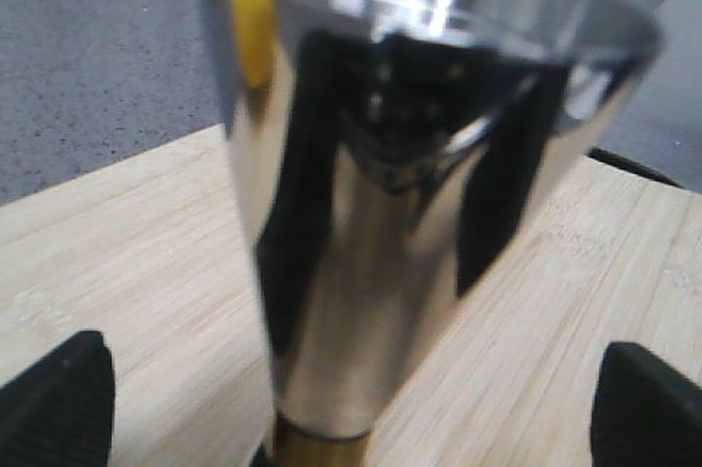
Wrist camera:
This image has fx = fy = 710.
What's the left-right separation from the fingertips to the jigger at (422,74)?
Probably 5 mm right.
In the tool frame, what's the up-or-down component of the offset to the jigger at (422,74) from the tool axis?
Target offset 60 mm up.
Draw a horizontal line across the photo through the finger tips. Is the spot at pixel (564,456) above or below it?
In the photo, the spot at pixel (564,456) is below the finger tips.
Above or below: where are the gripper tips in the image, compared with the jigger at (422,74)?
The gripper tips appear below the jigger at (422,74) in the image.
